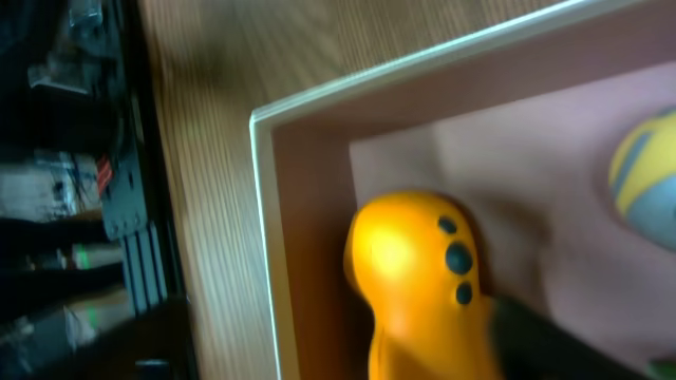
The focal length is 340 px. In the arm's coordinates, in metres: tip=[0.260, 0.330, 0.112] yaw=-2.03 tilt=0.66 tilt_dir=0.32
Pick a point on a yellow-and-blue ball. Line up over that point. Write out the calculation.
Yellow-and-blue ball: pixel (644, 158)
Spot straight below the gripper: (398, 274)
Gap right in the image ≈ 0.083 m
Gap up in the image ≈ 0.046 m
Image right, in the arm's axes = (cos(yaw), sin(yaw)) = (cos(-2.03), sin(-2.03)) = (-0.443, -0.896)
Image up, in the arm's axes = (-sin(yaw), cos(yaw)) = (0.896, -0.443)
Move = gap right × image right + gap up × image up = 0.083 × (-0.443, -0.896) + 0.046 × (0.896, -0.443) = (0.004, -0.095) m
Target = tip + move = (0.260, 0.330) + (0.004, -0.095) = (0.264, 0.235) m
Length of the move = √(0.004² + (-0.095)²) = 0.095 m
Lined up before the move (within 0.02 m)? 0.095 ≥ 0.02, so no
